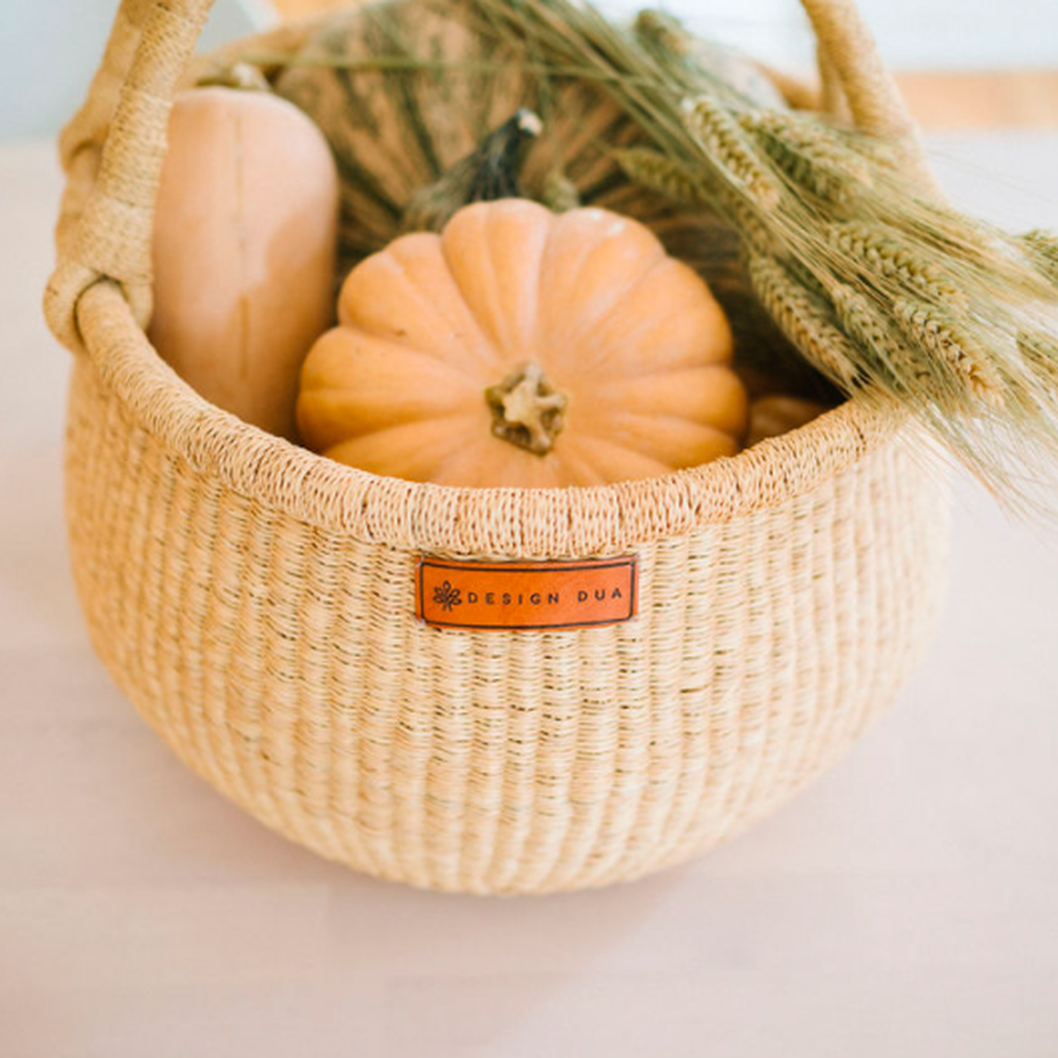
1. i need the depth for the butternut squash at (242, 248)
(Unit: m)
around 0.618 m
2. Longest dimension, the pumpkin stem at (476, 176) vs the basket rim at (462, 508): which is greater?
the basket rim
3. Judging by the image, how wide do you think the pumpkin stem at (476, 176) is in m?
around 0.021 m
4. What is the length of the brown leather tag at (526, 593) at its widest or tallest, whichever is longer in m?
around 0.066 m
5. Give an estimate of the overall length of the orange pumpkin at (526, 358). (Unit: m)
around 0.147 m
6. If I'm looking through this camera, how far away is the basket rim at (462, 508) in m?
around 0.471 m
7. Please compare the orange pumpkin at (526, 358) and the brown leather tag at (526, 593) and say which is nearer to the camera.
the brown leather tag
